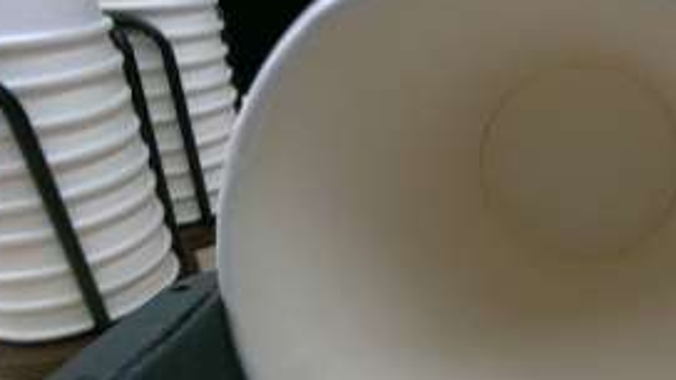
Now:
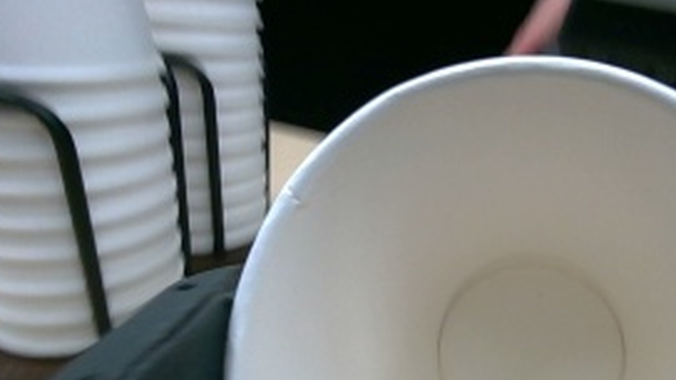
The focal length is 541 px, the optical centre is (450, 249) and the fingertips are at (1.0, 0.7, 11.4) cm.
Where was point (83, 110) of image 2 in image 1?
[30, 76]
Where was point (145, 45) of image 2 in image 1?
[86, 1]
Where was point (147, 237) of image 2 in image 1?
[126, 207]
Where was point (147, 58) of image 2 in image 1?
[91, 14]
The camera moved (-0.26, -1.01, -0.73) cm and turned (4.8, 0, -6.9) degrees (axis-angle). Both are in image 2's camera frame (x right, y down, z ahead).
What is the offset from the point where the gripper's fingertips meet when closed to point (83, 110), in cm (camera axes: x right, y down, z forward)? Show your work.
In image 1: (30, 76)
Lens distortion: small
Without the rotation = (30, 76) rotated by (-4.8, 0, 6.9) degrees = (62, 77)
Shift in y = 77 - 110 = -33 px
Pixels from centre = 77 - 249 = -172 px
Depth = (focal length * move down - pixels from centre * move ahead) / shift = (541 * (-1.01) - (-172) * (-0.73)) / (-33) = (-546.41 - 125.56) / (-33) = -671.97 / (-33) = 20.4 cm
Right of the camera: about -14.0 cm
Down from the camera: about -5.3 cm
From the fingertips = (right, down, depth) - fingertips = (-14.0, -5.3, 20.4) - (1.0, 0.7, 11.4) = (-15.0, -6.0, 9.0) cm
Between the fingers? no
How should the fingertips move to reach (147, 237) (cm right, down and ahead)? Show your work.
In image 1: (126, 207)
Lens distortion: small
Without the rotation = (126, 207) rotated by (-4.8, 0, 6.9) degrees = (133, 214)
Shift in y = 214 - 237 = -23 px
Pixels from centre = 214 - 249 = -35 px
Depth = (focal length * move down - pixels from centre * move ahead) / shift = (541 * (-1.01) - (-35) * (-0.73)) / (-23) = (-546.41 - 25.55) / (-23) = -571.96 / (-23) = 24.9 cm
Right of the camera = (x - centre x) * depth / focal length = (147 - 450) * 24.9 / 541 = -13.9 cm
Down from the camera = (y - centre y) * depth / focal length = (237 - 249) * 24.9 / 541 = -0.6 cm
From the fingertips = (right, down, depth) - fingertips = (-13.9, -0.6, 24.9) - (1.0, 0.7, 11.4) = (-14.9, -1.3, 13.5) cm
Between the fingers? no
